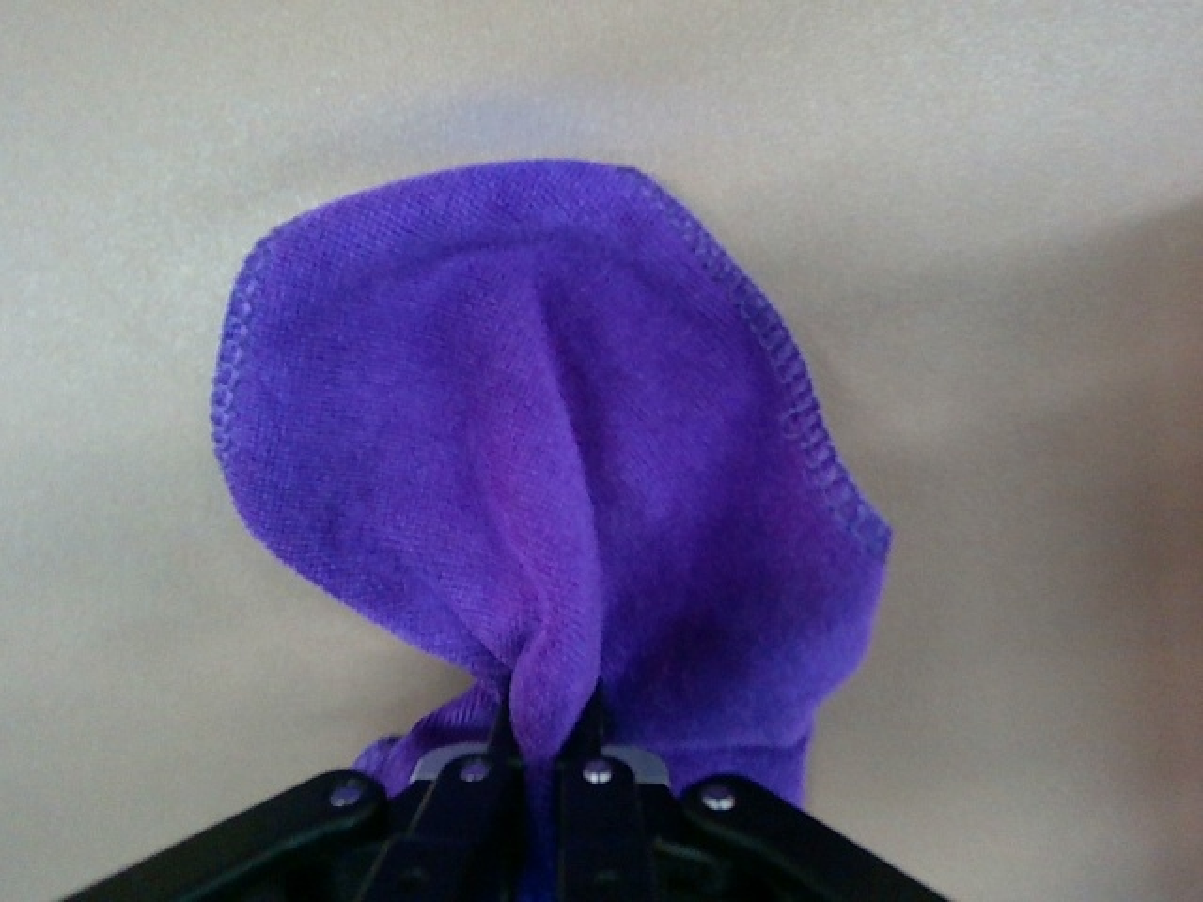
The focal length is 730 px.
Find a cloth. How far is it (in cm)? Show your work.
Pixel: (515, 414)
Endpoints: (345, 605), (811, 384)
Span in pixels = sqrt((811 - 345)^2 + (605 - 384)^2) = 516 px
Physical span ≈ 9.8 cm
Depth = focal length * physical span / span in pixels = 730 * 9.8 / 516 = 13.9 cm
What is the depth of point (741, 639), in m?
0.143
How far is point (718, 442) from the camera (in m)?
0.139
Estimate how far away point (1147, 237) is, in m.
0.144
